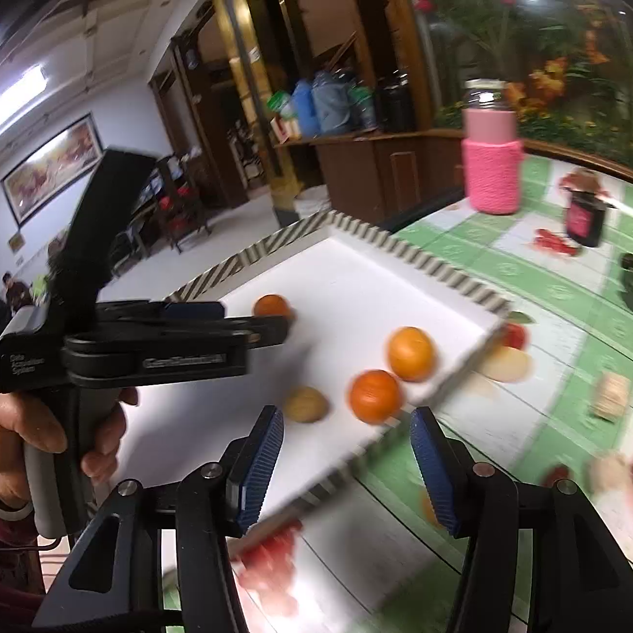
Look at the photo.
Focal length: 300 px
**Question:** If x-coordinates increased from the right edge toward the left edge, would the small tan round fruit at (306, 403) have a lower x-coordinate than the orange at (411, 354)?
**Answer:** no

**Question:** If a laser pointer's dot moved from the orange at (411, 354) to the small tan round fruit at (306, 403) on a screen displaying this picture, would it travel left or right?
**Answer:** left

